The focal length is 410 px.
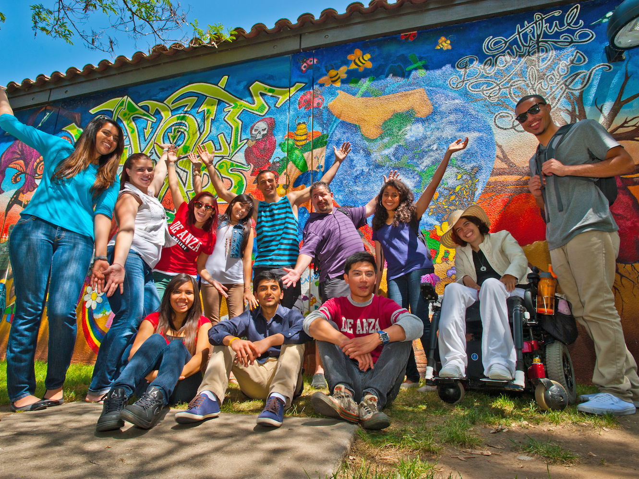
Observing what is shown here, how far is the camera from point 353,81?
200 inches

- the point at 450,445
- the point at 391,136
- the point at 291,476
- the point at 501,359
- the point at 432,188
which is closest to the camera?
the point at 291,476

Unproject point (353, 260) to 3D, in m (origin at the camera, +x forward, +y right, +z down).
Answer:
(2.92, 0.24, 0.15)

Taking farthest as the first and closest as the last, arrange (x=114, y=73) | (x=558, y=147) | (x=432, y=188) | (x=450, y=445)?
(x=114, y=73) → (x=432, y=188) → (x=558, y=147) → (x=450, y=445)

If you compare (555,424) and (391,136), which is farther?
(391,136)

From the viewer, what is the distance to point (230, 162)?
5445mm

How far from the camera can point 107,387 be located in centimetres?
314

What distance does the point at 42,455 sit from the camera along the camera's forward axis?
188 centimetres

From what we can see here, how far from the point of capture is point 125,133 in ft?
20.0

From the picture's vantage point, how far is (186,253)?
3.98 m

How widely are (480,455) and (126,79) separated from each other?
21.6 feet

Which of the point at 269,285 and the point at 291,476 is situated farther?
the point at 269,285

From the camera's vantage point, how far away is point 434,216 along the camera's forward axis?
4.49m

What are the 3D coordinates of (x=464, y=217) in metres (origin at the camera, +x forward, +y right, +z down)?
(3.56, 1.24, -0.19)

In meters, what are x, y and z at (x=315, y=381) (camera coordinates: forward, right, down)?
(3.48, -0.04, 1.20)

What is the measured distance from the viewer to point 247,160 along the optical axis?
536 centimetres

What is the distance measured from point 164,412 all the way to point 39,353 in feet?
13.4

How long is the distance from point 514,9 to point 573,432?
14.2 ft

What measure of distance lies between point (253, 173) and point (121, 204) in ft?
7.11

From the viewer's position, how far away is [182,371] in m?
2.80

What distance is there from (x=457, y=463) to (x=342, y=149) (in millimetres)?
3588

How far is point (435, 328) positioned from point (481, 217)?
1.22 meters

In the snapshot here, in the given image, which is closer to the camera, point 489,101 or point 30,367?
point 30,367
